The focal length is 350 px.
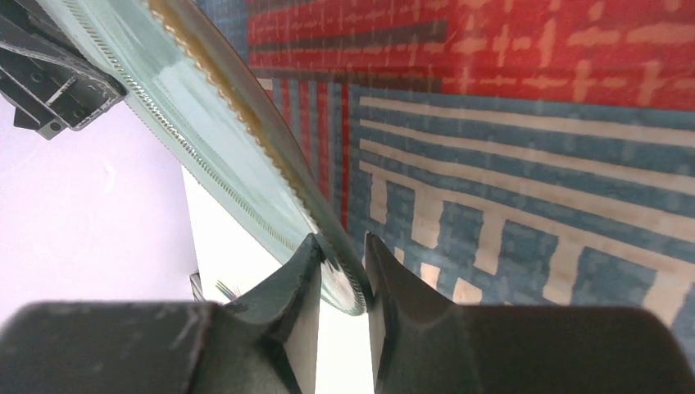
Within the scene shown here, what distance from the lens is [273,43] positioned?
0.222 meters

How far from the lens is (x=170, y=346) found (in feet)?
0.104

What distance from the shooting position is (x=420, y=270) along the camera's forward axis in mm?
165

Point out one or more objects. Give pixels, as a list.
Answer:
- plate (205, 123)

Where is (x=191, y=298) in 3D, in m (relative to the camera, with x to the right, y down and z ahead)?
(-0.320, 0.182, 0.712)

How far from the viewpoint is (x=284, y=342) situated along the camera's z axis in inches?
2.43

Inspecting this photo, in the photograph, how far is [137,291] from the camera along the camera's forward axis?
2.109ft

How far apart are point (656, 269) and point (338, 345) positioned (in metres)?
0.186

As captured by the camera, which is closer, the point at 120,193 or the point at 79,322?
the point at 79,322

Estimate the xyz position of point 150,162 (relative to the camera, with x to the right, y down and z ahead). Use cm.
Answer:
(-33.7, -7.6, 59.1)

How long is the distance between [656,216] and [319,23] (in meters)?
0.159

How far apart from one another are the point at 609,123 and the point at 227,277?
428 mm

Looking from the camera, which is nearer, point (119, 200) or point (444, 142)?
point (444, 142)

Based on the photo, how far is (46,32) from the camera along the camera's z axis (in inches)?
8.75

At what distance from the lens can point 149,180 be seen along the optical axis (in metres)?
0.600

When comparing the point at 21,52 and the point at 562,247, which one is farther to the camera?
the point at 21,52

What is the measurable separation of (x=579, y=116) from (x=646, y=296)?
5.3 cm

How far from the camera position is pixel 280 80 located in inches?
8.94
